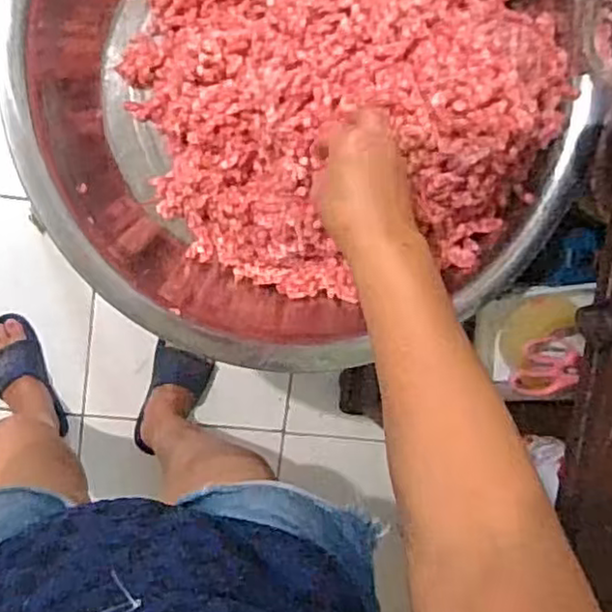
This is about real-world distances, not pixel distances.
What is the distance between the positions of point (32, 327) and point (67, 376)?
11.3 cm

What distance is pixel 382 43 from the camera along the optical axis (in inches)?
27.23

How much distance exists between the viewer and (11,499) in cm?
61.1

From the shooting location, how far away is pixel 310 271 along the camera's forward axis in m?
0.828

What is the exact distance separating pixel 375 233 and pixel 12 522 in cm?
41.6

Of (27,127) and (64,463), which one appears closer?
(27,127)

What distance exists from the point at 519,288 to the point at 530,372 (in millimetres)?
128

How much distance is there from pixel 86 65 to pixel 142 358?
629 mm

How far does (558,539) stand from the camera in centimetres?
40.1

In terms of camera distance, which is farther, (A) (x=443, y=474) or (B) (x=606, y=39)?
(B) (x=606, y=39)

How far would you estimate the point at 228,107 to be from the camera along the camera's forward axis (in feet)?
2.395

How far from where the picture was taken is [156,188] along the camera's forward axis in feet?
2.624

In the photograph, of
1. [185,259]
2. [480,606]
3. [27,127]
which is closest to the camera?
[480,606]

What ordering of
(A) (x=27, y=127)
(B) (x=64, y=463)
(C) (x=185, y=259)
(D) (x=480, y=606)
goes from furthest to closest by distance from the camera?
(C) (x=185, y=259)
(B) (x=64, y=463)
(A) (x=27, y=127)
(D) (x=480, y=606)

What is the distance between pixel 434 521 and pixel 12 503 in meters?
0.411

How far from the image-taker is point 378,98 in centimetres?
67.3

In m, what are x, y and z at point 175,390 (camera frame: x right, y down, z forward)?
(-0.242, 0.152, 1.194)

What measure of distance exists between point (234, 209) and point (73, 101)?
214mm

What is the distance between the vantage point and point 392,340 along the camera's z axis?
1.520 ft

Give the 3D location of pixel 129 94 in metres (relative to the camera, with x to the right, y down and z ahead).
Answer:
(-0.213, -0.248, 0.781)

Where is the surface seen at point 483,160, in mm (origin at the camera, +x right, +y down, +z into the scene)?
(156, -133, 678)

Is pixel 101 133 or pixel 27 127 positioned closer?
pixel 27 127

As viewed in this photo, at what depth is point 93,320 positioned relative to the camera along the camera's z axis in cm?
122.7
